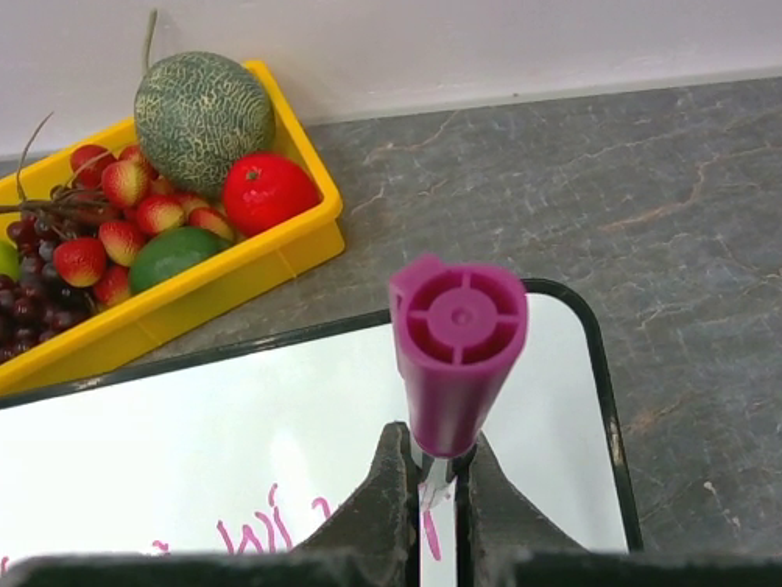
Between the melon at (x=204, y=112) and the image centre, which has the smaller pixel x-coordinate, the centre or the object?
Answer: the object
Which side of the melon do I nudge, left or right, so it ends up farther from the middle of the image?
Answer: right
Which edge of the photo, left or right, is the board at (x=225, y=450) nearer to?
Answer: left
